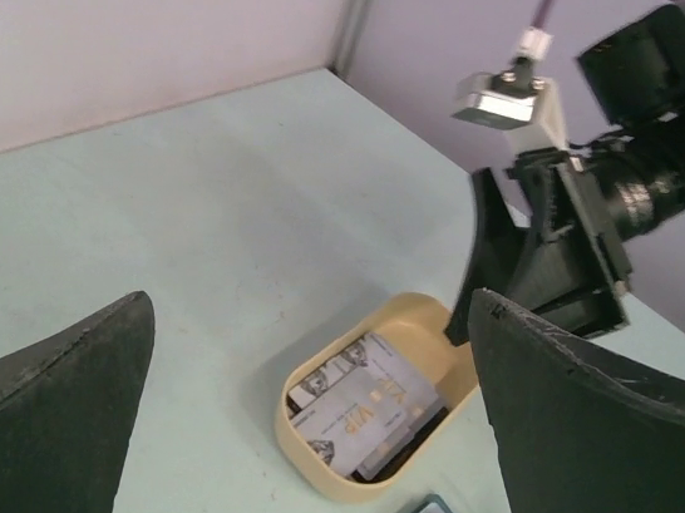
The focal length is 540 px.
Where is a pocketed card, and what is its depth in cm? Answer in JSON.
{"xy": [351, 417], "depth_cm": 40.1}
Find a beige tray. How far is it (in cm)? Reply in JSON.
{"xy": [412, 317], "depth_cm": 49.3}
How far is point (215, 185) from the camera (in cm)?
57.9
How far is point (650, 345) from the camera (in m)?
0.574
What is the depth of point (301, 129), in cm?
69.4
